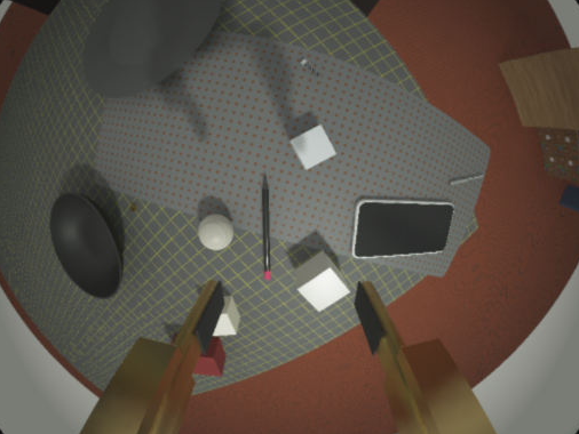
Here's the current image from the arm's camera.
Estimate the real-world distance between the ball at (215, 232) and the block at (312, 147). [centimeters] No need to be exact. Leave out the unit. 13
How far away does the pen at (266, 228) sit from the point where this was shot in centimeters? No need to be exact. Leave out the unit. 25
Identify whichever of the block at (312, 147) and the phone at (399, 227) lies farther from the camera. phone
What's the z-distance of the ball at (215, 232) from the camera in centimeters? No need to be exact. Leave out the unit. 22
What's the distance to point (501, 228) from the camera position in centimeters? No need to be exact. Leave out the unit. 111
From the viewpoint of this shot, is the bolt at (306, 63) under 8.6 centimeters away? no
